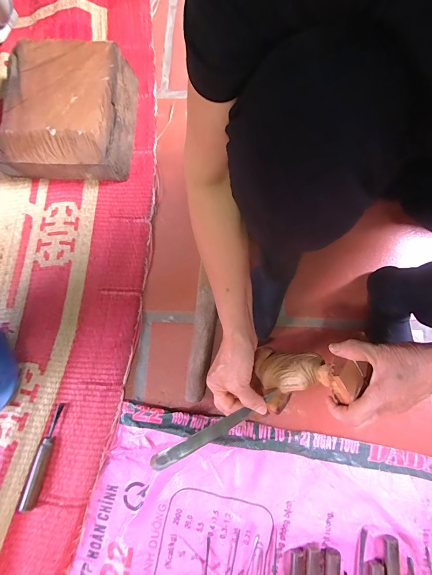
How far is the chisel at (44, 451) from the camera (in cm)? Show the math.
Endpoints: (61, 403), (23, 513)
True span ~ 19.5 cm
Span in the image = sqrt((61 - 23)**2 + (513 - 403)**2) = 116 px
Focal length ~ 300 px
Distance = focal length * true span / span in the image = 300 * 19.5 / 116 = 50.4 cm
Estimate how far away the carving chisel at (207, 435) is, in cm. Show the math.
Endpoints: (150, 466), (280, 394)
True span ~ 20.4 cm
Span in the image = sqrt((280 - 150)**2 + (466 - 394)**2) = 149 px
Distance = focal length * true span / span in the image = 300 * 20.4 / 149 = 41.1 cm
